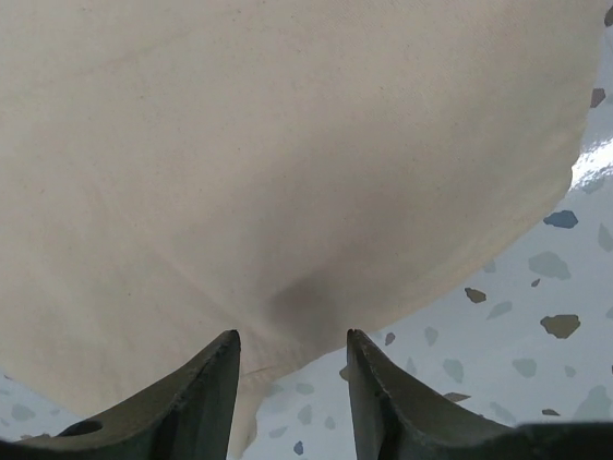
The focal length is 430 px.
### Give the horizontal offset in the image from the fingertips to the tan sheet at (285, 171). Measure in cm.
left: 0.3 cm

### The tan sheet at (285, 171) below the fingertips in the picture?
no

